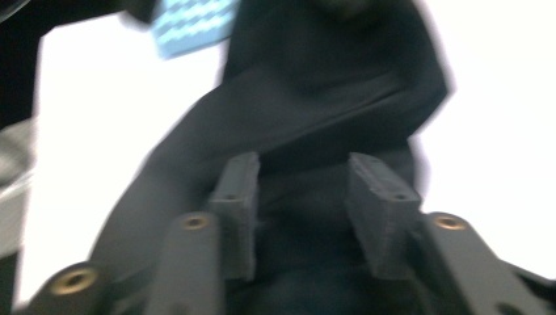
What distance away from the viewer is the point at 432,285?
0.062 metres

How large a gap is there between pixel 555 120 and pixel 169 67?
316 millimetres

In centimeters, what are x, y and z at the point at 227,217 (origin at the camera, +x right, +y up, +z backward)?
(-1.4, -1.6, -7.8)

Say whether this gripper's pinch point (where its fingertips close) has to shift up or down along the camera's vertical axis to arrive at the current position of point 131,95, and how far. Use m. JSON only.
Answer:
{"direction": "up", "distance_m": 0.065}

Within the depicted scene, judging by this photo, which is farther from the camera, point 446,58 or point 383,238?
point 446,58

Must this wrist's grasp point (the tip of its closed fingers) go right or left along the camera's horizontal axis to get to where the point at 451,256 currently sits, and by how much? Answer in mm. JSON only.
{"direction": "right", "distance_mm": 28}

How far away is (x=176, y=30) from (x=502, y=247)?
1.023ft

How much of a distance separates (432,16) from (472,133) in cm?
17.7

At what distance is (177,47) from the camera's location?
0.299 m

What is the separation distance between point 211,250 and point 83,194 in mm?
183

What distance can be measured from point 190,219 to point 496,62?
0.924 feet

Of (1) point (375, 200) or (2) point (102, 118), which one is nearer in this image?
(1) point (375, 200)

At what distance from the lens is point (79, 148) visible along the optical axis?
8.99 inches

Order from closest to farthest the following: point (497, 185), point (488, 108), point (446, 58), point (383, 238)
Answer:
point (383, 238)
point (497, 185)
point (488, 108)
point (446, 58)

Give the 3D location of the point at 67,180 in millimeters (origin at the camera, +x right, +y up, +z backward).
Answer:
(-155, -17, -209)

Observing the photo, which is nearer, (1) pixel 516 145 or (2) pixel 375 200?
(2) pixel 375 200

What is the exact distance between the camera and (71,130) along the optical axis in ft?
0.800

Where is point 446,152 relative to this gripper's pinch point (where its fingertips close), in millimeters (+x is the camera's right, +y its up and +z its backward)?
(100, 9, -70)

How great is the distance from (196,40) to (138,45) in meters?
0.081

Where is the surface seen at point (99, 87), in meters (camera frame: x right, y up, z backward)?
(-0.178, 0.070, -0.282)

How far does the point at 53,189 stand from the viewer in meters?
0.206

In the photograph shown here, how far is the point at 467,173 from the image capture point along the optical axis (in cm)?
17.0

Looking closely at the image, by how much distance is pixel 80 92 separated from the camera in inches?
10.83

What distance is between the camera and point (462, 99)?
21.3 centimetres

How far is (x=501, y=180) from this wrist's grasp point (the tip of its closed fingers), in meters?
0.133

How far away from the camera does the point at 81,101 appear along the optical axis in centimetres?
26.9

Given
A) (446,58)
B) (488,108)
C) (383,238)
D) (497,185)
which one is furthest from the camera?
(446,58)
